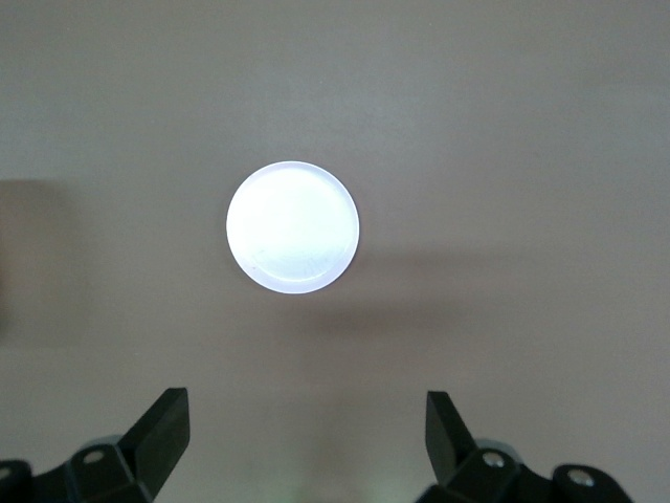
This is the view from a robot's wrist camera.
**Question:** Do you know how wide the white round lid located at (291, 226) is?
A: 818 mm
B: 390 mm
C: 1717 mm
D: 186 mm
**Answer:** D

